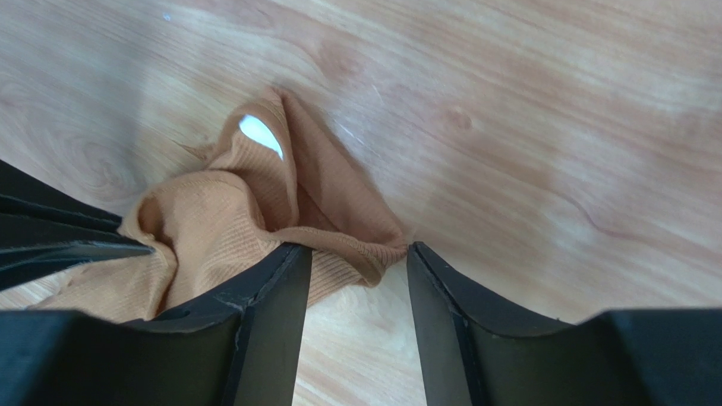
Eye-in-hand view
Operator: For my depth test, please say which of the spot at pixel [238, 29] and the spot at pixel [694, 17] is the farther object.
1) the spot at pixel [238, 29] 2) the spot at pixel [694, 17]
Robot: 1
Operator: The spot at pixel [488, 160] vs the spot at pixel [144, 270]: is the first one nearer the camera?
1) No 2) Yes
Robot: 2
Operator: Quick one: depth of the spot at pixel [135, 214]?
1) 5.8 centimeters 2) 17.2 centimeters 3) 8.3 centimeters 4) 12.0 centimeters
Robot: 2
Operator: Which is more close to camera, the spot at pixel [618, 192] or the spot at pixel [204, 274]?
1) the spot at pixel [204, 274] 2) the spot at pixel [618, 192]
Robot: 2
